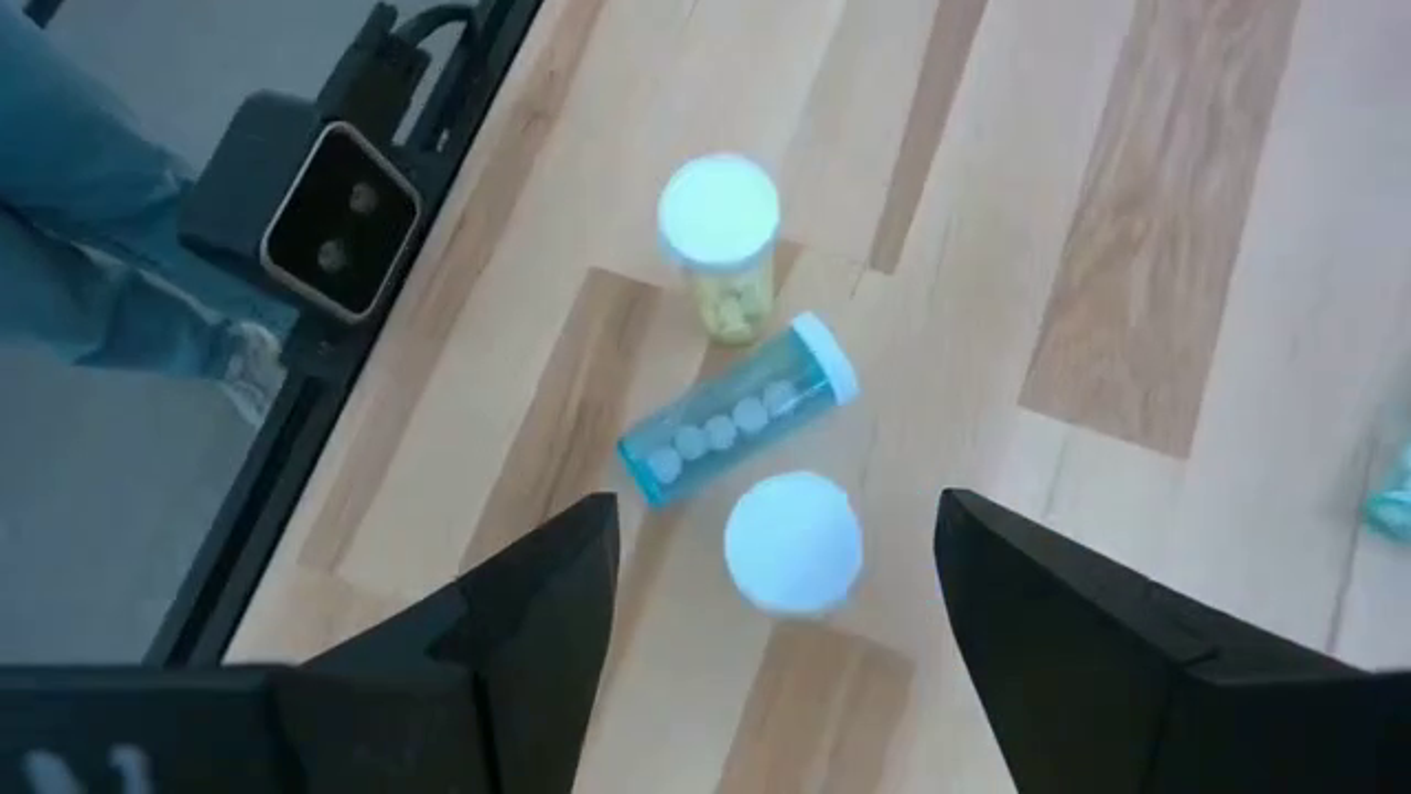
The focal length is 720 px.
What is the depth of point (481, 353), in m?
0.22
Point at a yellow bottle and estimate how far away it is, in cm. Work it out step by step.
Location: (717, 208)
Edge pixels: (664, 249), (772, 249)
Size in the image = 772 - 664 = 108 px
True size ≈ 2.3 cm
Depth = focal length * true size / size in the image = 720 * 2.3 / 108 = 15.3 cm
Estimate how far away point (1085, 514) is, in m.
0.19
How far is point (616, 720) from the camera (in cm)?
18.7
